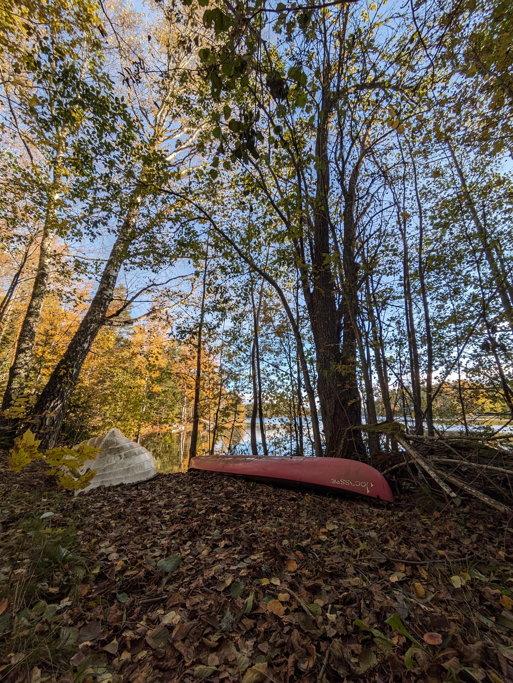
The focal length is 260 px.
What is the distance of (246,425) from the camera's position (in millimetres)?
11422

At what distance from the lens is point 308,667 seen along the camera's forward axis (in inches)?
42.9

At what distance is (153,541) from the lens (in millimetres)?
2188

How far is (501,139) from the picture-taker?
8.93 ft

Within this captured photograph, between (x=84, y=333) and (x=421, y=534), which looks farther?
(x=84, y=333)

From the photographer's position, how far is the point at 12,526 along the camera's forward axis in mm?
2229

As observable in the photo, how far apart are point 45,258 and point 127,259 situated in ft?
6.91

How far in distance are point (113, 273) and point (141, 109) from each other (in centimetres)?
330

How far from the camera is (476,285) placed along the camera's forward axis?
4902mm

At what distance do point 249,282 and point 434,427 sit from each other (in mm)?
5121

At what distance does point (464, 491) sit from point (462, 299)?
3.95 meters

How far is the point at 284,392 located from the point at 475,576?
6.39 meters

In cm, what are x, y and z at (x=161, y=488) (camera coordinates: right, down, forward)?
(-139, 215, 380)

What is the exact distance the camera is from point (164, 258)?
6.14 metres

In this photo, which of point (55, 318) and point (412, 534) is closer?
point (412, 534)

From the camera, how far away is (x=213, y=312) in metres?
7.64

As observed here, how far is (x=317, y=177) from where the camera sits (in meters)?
5.17

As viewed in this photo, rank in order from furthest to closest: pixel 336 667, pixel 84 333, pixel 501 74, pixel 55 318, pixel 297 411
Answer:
1. pixel 55 318
2. pixel 297 411
3. pixel 84 333
4. pixel 501 74
5. pixel 336 667

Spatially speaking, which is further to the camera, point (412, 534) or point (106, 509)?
point (106, 509)

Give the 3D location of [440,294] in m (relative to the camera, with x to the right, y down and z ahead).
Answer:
(3.86, -0.98, 5.46)

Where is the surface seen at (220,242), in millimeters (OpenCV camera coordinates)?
(-718, -1977, 5227)

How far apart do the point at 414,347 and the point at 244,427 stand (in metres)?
6.73

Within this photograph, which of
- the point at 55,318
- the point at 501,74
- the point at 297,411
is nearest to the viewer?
the point at 501,74
